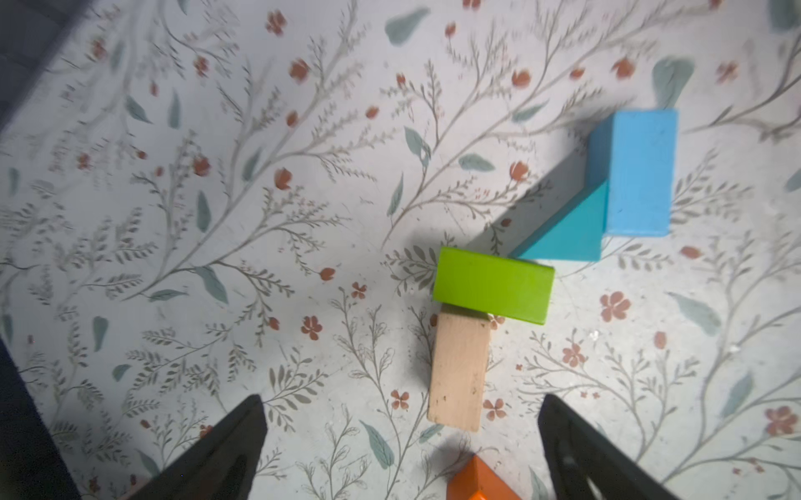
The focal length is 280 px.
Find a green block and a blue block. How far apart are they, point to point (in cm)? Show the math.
Green block: at (502, 287), depth ≈ 14.7 cm
Blue block: at (632, 143), depth ≈ 13.6 cm
Offset across the image ≈ 9.0 cm
Depth offset = 14.7 - 13.6 = 1.1 cm
Distance = √(offset across the image² + depth offset²) = √(9.0² + 1.1²) = 9.1 cm
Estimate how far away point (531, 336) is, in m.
0.172
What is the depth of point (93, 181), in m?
0.246
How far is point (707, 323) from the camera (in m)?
0.153
